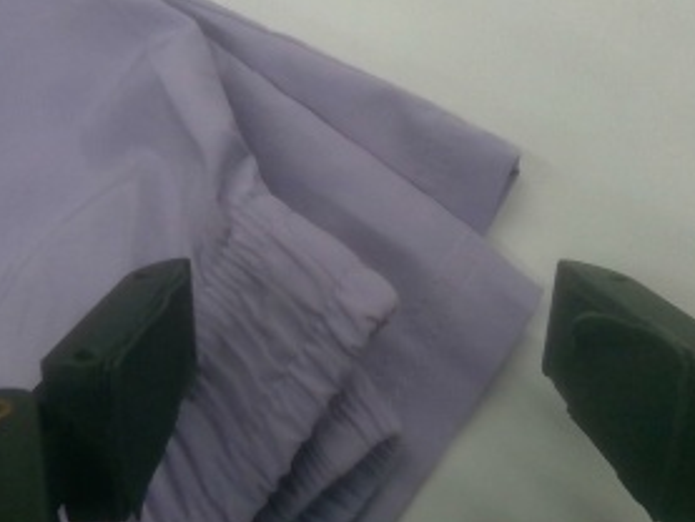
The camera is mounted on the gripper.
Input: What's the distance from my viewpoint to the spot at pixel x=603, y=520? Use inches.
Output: About 4.4 in from the camera.
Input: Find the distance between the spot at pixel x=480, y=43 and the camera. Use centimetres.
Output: Close to 15.3 cm.
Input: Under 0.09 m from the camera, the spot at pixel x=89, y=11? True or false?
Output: false
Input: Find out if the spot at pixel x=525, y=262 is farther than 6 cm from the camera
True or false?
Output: true
